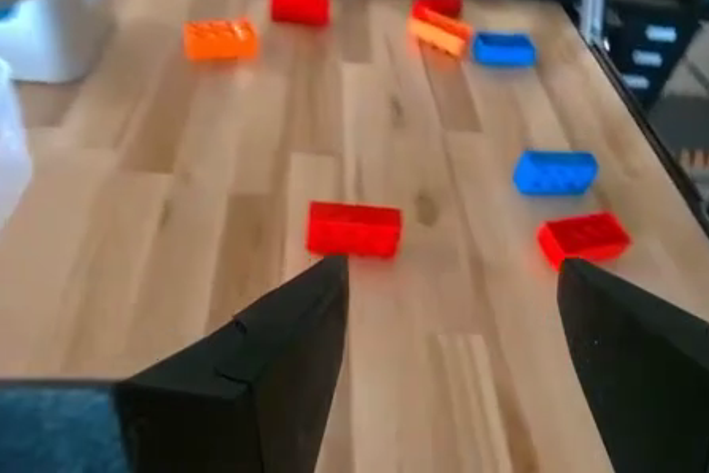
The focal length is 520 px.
Which edge should a side-to-side scan start from, right or left, if the blue block at pixel (555, 173) is meant to come ahead of the red block at pixel (351, 229)? right
Would it be wrong to say the gripper is to the right of the blue block at pixel (555, 173) in the wrist camera image? yes
If the gripper was sweeping rightward in the camera view to line up with the red block at pixel (351, 229) and stopped now, which describes its error, stopped short or overshot? overshot
